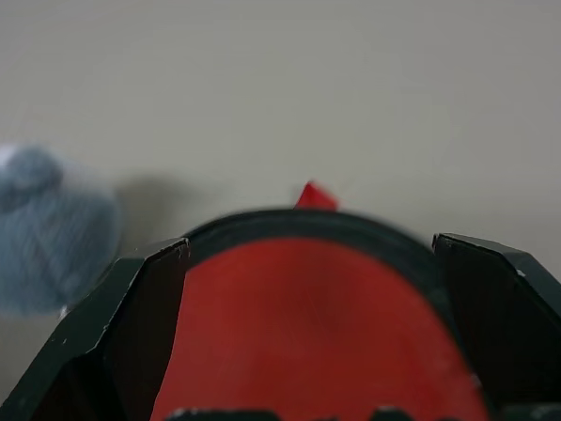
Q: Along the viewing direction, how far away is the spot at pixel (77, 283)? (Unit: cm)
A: around 16.6 centimeters
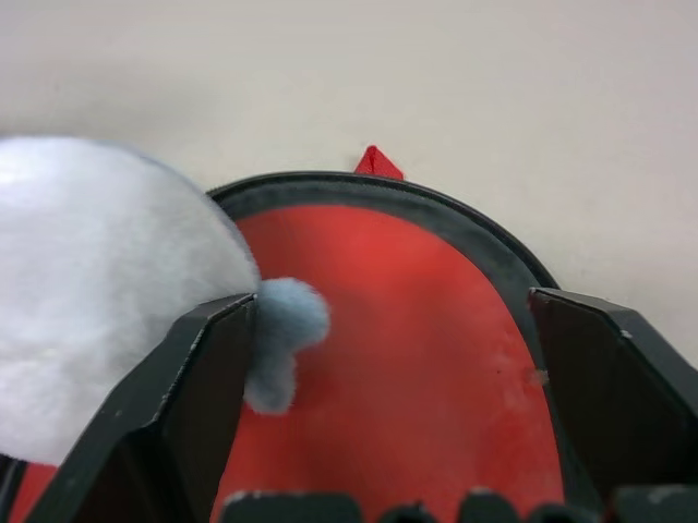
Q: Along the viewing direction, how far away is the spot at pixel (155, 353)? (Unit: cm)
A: around 6.7 centimeters
